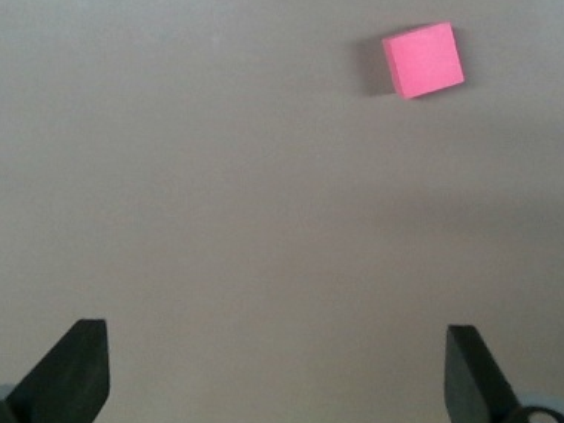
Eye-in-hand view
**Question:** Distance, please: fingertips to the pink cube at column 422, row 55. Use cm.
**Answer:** 42.1

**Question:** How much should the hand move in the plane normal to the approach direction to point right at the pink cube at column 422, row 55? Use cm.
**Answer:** right 11.3; up 10.8

